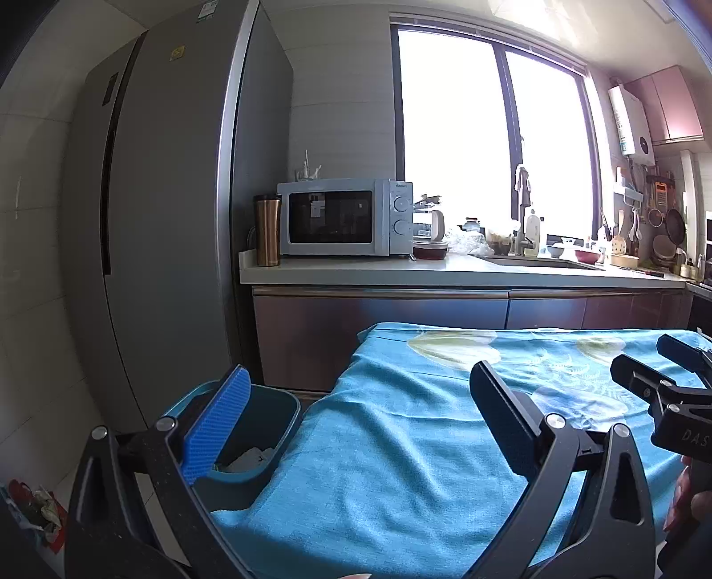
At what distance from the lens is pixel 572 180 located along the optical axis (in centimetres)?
122.0

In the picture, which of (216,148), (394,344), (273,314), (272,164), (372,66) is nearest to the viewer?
(394,344)

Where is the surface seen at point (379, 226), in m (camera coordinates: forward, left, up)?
(0.808, -0.059, 0.182)

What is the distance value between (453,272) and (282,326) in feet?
1.563

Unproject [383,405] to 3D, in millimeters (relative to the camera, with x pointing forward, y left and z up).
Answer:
(283, -26, -130)

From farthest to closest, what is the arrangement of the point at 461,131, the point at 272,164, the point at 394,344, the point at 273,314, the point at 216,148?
the point at 461,131
the point at 272,164
the point at 273,314
the point at 216,148
the point at 394,344

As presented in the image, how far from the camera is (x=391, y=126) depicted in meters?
1.110

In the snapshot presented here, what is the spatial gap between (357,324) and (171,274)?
1.719ft

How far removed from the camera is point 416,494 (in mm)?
163

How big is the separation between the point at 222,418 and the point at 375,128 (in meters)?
1.297

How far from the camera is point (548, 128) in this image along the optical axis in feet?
3.788

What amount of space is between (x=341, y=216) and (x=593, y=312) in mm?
924

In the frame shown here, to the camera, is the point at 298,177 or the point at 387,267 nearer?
the point at 387,267

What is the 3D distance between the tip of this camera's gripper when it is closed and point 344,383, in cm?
21.1

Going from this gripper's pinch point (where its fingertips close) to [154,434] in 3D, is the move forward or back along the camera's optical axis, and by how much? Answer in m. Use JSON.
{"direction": "back", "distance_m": 0.074}

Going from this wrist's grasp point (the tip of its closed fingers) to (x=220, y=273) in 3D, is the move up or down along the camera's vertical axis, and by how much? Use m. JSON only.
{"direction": "up", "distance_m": 0.069}

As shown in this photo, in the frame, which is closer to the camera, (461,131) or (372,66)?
(372,66)

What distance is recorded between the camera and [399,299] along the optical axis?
2.272ft

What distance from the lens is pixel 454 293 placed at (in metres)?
0.685

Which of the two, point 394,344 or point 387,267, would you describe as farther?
point 387,267

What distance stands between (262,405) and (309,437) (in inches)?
7.74

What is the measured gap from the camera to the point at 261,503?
0.148 meters

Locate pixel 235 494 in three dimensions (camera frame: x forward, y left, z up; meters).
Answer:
(0.209, 0.133, -0.222)

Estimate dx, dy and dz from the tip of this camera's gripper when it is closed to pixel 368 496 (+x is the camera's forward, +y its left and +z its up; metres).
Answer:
(0.033, -0.007, -0.124)

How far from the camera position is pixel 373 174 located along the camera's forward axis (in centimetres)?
115.9

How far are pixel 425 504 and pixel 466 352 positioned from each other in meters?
0.283

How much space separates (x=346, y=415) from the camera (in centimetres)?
26.4
